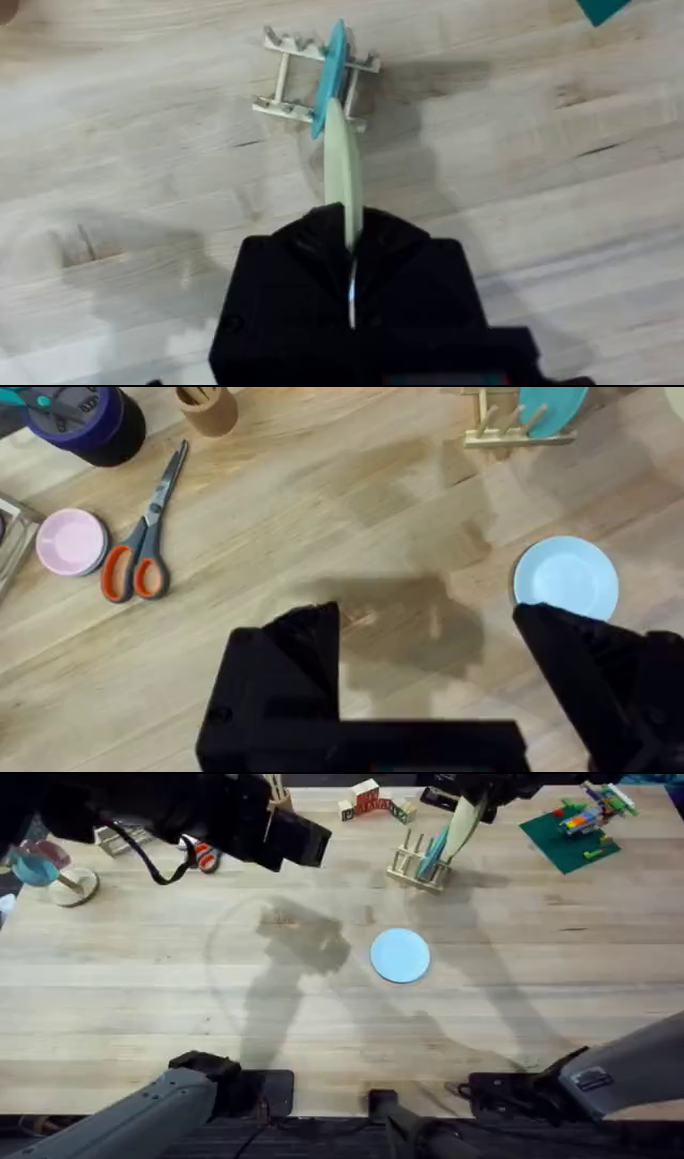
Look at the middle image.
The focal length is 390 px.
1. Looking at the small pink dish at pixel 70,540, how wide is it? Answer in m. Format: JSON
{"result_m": 0.085}
